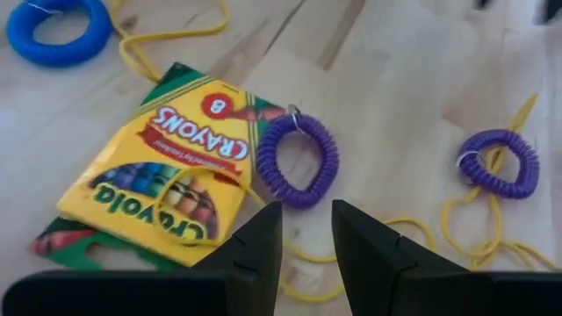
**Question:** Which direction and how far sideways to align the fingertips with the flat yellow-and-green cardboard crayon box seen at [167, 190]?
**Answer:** left 0.063 metres

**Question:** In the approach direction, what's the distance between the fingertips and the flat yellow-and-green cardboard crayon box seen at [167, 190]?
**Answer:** 0.021 metres

